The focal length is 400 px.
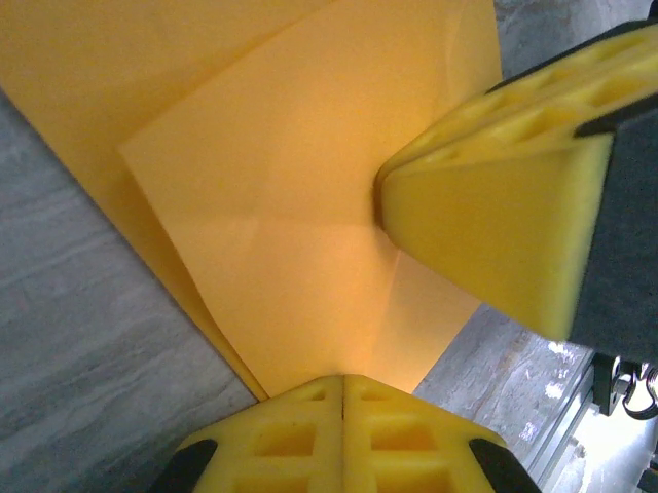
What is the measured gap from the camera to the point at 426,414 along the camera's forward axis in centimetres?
7.0

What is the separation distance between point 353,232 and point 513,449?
6.60 inches

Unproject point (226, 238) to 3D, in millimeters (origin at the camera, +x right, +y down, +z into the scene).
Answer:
(-18, -1, 66)

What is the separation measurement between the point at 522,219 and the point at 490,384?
11.1 centimetres

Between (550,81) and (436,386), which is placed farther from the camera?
(436,386)

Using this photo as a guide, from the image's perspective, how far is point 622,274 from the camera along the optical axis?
60 millimetres

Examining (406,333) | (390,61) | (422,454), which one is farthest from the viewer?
(406,333)

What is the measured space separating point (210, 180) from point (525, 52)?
0.324 feet

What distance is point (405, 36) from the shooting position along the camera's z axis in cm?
8.1

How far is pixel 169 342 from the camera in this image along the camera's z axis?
6.4cm

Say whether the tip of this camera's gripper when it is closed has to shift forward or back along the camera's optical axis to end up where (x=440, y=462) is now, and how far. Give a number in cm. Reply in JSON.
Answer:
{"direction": "back", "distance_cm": 3.6}

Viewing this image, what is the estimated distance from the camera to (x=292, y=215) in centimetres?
7.3

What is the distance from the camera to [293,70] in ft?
0.218

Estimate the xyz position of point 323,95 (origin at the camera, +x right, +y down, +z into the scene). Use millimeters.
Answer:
(-2, -27, 71)

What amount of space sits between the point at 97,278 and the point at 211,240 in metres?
0.017

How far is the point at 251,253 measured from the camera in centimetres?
7.0

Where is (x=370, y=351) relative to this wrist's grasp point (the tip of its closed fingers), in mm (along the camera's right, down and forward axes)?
(8, -10, 5)

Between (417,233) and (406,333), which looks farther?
(406,333)

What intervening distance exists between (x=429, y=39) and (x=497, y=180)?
0.041 meters

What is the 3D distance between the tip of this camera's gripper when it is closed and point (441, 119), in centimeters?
6.9

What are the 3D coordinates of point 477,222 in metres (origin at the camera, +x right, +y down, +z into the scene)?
(0.024, -0.004, 0.068)

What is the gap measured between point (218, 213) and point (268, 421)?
0.121 ft

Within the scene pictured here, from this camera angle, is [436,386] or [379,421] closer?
[379,421]

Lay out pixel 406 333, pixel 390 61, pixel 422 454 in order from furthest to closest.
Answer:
1. pixel 406 333
2. pixel 390 61
3. pixel 422 454

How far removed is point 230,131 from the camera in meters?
0.062

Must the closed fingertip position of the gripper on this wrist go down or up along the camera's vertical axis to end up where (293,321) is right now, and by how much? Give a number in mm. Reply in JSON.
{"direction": "up", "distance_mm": 20}

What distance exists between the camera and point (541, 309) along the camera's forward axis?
6.6 cm
